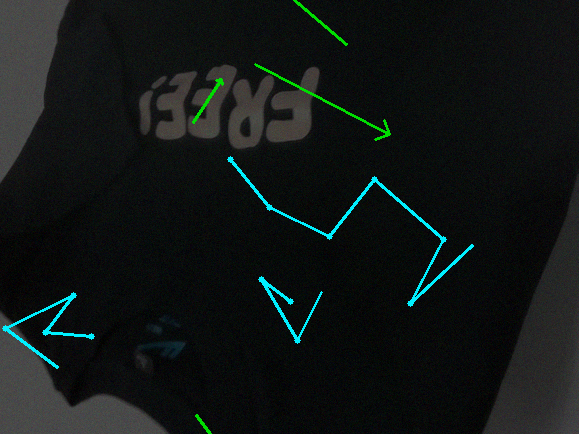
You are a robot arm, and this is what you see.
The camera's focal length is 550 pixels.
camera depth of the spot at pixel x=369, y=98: 12.0 in.
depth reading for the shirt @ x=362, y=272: 11.1 in.
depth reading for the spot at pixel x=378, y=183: 11.4 in.
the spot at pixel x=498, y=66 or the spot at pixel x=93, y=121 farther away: The spot at pixel x=93, y=121.
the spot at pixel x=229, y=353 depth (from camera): 12.8 in.
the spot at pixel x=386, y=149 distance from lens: 11.4 in.
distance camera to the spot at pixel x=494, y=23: 10.5 in.
